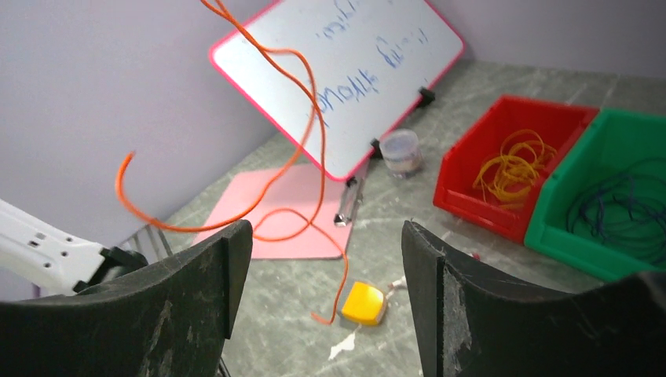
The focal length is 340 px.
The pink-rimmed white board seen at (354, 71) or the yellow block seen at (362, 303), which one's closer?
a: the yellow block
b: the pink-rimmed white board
a: the yellow block
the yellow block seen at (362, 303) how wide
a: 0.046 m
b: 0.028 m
a: 0.046 m
